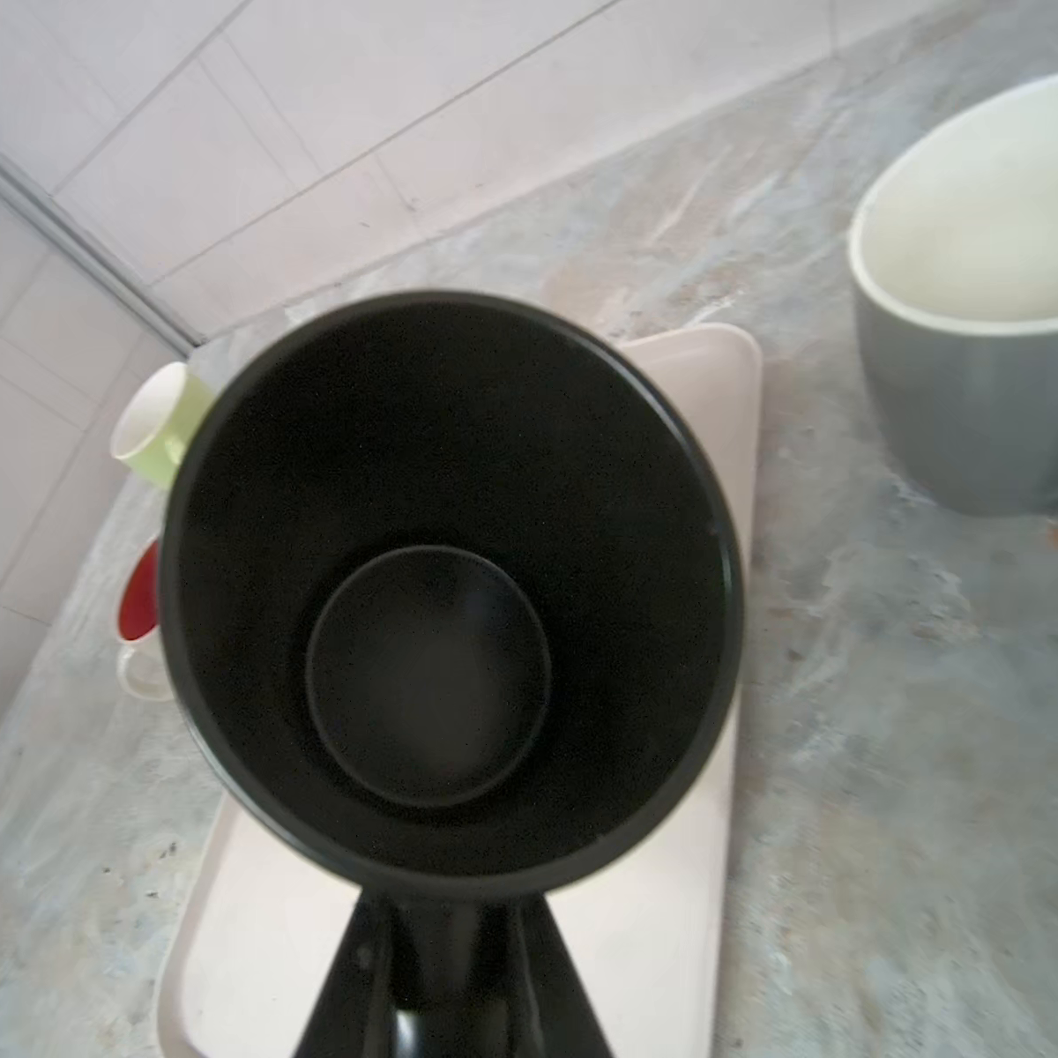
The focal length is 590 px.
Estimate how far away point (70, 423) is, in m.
0.724
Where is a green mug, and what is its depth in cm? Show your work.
Location: (161, 416)
Edge pixels: (136, 471), (186, 367)
Size in pixels = √((186 − 136)² + (471 − 367)²) = 115 px
Real size ≈ 8.0 cm
Distance = focal length × real size / size in pixels = 590 × 8.0 / 115 = 41.0 cm
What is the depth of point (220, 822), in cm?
35.5
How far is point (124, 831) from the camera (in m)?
0.417
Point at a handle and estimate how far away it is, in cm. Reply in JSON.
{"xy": [450, 979], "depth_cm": 7.1}
